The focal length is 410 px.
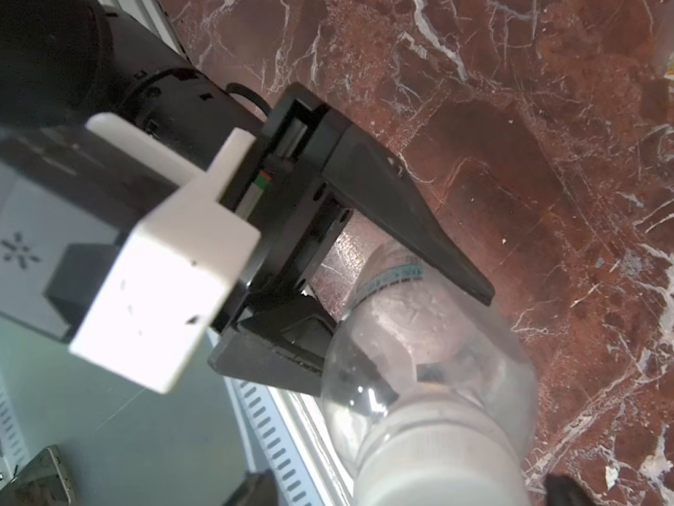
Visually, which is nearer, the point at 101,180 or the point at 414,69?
the point at 101,180

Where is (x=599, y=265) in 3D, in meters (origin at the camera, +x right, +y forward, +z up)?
(0.213, 0.306, -0.009)

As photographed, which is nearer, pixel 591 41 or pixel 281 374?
pixel 281 374

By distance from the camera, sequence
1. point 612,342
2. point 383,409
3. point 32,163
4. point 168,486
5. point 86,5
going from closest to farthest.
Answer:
point 32,163 < point 383,409 < point 86,5 < point 612,342 < point 168,486

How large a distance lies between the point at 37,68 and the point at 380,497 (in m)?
0.155

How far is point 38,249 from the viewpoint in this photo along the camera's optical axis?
8.5 centimetres

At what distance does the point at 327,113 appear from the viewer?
15.0 cm

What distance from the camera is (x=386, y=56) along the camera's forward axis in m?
0.405

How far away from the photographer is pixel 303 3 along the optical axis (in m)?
0.454

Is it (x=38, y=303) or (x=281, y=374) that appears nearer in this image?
(x=38, y=303)

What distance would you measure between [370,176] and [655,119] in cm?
28.7

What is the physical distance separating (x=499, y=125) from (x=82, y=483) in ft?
2.093

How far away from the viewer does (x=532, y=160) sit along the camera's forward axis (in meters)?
0.334

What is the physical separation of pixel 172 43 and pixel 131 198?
52.6 cm

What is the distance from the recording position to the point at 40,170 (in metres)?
0.082

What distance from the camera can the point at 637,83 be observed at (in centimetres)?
29.7

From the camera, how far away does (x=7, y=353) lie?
66.9cm

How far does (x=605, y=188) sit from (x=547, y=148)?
0.185ft

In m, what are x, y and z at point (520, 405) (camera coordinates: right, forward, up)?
(0.053, 0.112, -0.041)

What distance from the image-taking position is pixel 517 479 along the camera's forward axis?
7.9 cm

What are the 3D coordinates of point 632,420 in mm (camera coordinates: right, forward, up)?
(232, 290, -123)

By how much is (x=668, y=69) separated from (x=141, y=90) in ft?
1.120

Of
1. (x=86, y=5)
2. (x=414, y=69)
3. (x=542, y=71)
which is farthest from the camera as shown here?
(x=414, y=69)
